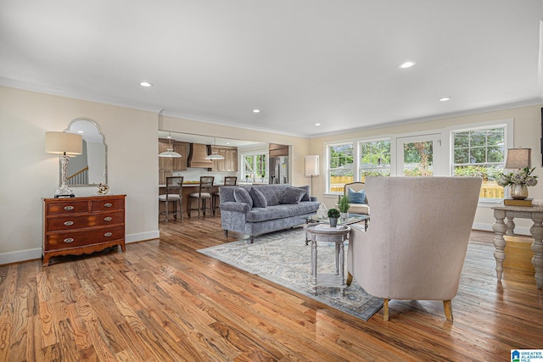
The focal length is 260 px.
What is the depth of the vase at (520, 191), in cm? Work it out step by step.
Endpoints: (509, 193), (528, 193)
Physical size ≈ 19.8 cm
Apparent size = 528 − 509 = 19 px
Distance from the camera = focal length × physical size ÷ apparent size = 260 × 19.8 ÷ 19 = 270.9 cm
